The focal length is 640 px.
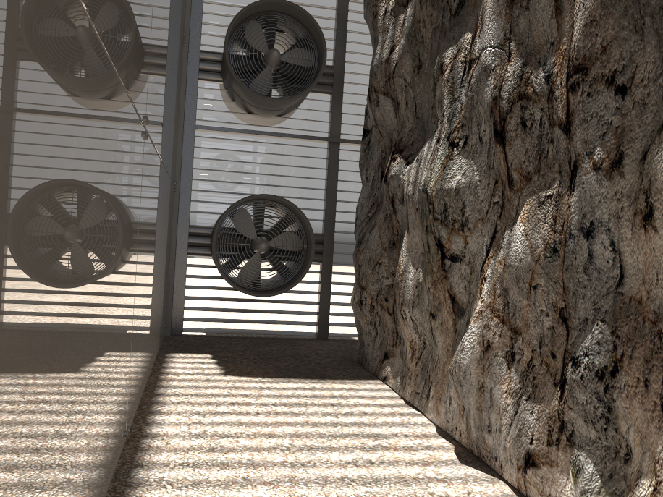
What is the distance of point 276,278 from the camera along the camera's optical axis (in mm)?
10357

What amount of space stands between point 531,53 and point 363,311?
4610mm

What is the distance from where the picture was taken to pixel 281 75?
1028cm

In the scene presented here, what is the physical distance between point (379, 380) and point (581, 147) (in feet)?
16.2

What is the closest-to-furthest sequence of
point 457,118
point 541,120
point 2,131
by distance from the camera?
point 2,131 → point 541,120 → point 457,118

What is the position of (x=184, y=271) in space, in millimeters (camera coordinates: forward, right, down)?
(11050, -2534, 398)

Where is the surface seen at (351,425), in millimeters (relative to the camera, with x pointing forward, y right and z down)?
(6155, 190, 1694)

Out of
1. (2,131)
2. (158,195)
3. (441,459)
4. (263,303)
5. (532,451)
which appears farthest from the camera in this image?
(263,303)

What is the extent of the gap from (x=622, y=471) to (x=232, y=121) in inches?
355

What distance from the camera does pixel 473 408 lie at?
17.4 feet

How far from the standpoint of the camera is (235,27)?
33.5ft

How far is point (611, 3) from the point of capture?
12.4ft

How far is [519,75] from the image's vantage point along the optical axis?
506 cm

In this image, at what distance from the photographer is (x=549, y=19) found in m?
4.70

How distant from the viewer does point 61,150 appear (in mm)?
2123

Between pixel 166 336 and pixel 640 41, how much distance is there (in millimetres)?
8855

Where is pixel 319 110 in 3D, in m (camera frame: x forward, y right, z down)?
(11.43, -0.21, -2.47)

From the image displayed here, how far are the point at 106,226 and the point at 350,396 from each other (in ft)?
15.4

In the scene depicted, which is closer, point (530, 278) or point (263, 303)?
point (530, 278)

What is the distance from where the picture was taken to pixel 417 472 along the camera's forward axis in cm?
499

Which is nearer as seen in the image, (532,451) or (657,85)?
(657,85)

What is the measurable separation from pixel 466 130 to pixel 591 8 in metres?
2.07

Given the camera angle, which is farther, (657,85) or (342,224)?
(342,224)
